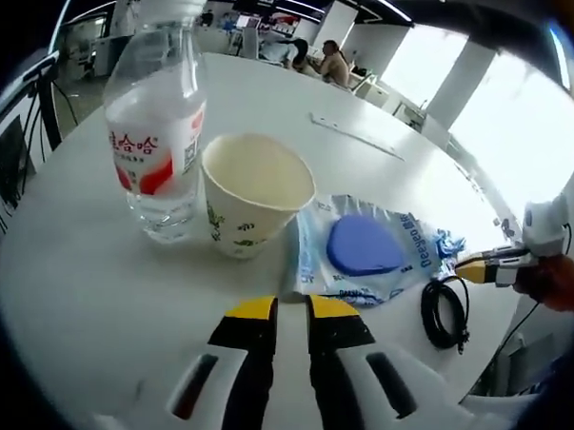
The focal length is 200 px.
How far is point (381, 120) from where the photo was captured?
0.691m

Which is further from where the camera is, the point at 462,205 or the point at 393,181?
the point at 462,205

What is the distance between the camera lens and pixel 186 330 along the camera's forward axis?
11.1cm

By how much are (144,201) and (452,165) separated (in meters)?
1.465

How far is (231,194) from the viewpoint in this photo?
9.6cm

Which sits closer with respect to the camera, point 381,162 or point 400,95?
point 381,162

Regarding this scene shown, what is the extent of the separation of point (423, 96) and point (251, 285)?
3927 millimetres

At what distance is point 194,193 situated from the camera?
0.129 metres

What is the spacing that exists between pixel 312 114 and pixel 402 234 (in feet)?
1.090

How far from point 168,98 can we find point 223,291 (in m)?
0.131

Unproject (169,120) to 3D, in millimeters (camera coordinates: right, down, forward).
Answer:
(-52, -41, 70)

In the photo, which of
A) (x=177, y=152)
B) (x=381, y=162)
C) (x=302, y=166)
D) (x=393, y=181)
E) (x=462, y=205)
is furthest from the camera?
(x=462, y=205)

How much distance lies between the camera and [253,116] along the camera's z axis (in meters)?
0.325

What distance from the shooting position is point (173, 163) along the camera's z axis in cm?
8.8

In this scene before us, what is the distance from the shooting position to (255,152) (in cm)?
13.8

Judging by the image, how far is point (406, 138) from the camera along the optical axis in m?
0.690

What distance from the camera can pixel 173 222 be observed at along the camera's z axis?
4.98 inches

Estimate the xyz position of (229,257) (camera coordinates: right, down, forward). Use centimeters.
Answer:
(-4.7, 3.5, 15.8)

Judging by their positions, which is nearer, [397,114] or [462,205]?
[462,205]

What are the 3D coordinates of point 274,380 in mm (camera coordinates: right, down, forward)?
(-10, 118, 107)

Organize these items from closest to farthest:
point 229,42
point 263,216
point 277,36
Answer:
point 263,216
point 277,36
point 229,42

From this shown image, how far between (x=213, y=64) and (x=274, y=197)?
0.685m

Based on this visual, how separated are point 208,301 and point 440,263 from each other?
291mm
